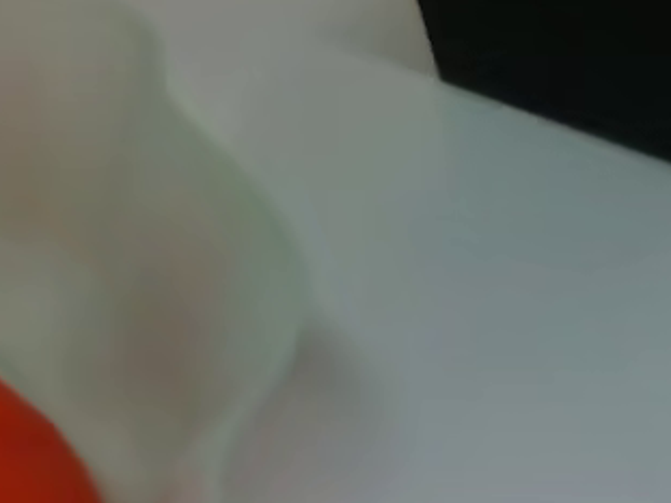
Estimate the distance between the camera and point x=546, y=450. 25.6 cm.
What's the additional depth of point x=637, y=316 compared with point x=244, y=402? 4.3 cm.
Range to point x=568, y=162? 28.5 cm.
Camera-to-point x=426, y=255 range? 28.3 cm.
